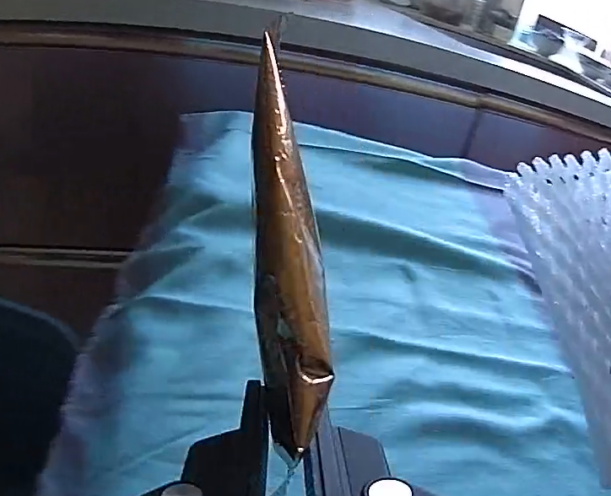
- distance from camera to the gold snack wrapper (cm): 9
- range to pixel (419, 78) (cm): 71
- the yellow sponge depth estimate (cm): not found
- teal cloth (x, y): (411, 326)
